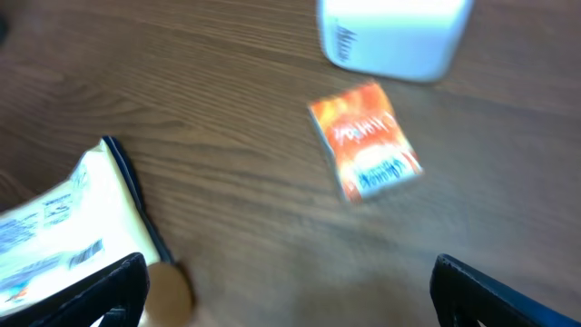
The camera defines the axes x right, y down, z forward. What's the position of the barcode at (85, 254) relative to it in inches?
(-5.8, 2.7, 8.4)
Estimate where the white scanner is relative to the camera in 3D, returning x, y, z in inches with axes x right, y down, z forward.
(2.7, -3.3, 7.8)
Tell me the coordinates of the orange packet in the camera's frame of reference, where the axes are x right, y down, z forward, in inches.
(2.1, -0.1, 7.3)
